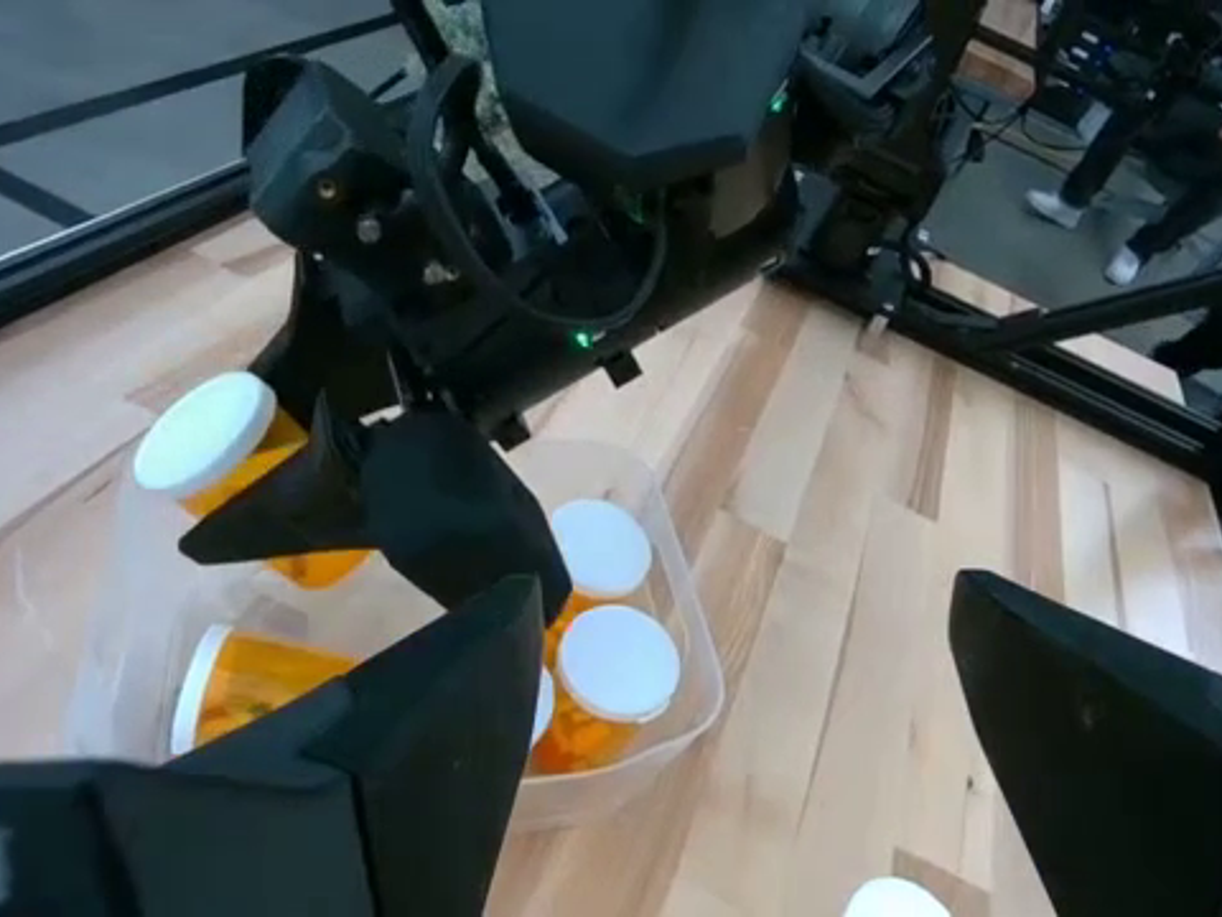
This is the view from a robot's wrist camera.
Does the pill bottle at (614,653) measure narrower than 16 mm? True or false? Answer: False.
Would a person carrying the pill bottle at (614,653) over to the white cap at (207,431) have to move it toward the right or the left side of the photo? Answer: left
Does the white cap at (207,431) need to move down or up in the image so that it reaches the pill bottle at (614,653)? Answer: down
